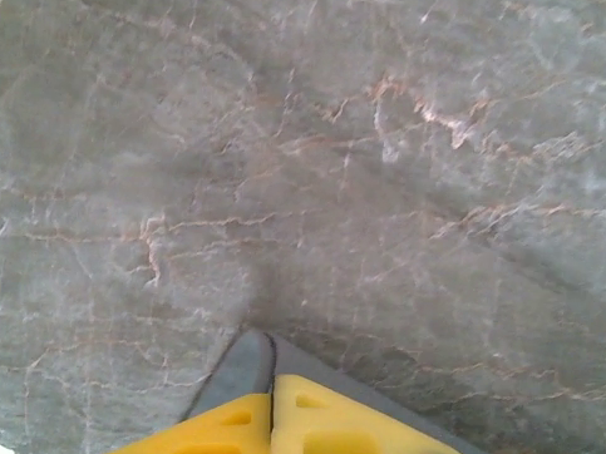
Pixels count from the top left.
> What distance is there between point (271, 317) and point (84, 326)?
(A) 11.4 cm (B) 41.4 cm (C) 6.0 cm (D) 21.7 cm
(C) 6.0 cm
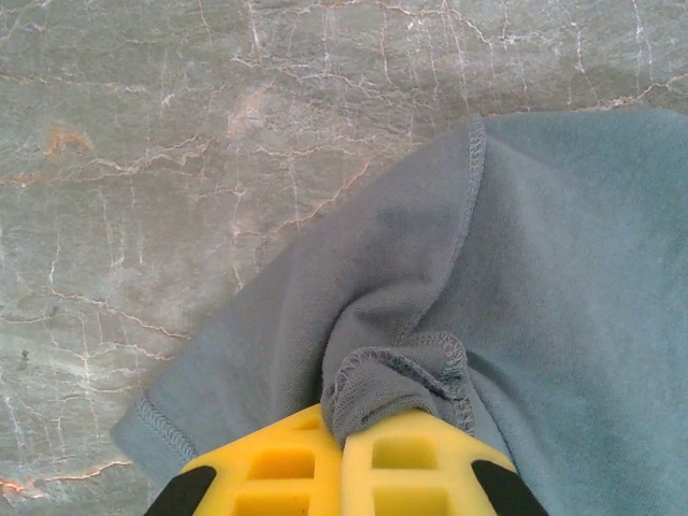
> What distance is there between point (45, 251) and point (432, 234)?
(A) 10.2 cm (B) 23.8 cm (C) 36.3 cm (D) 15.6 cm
(D) 15.6 cm
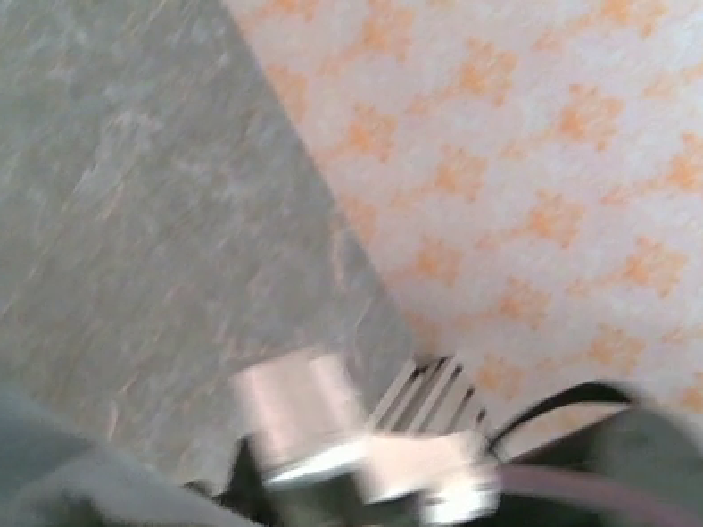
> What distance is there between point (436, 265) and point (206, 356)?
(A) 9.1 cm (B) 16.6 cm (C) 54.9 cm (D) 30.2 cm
(D) 30.2 cm
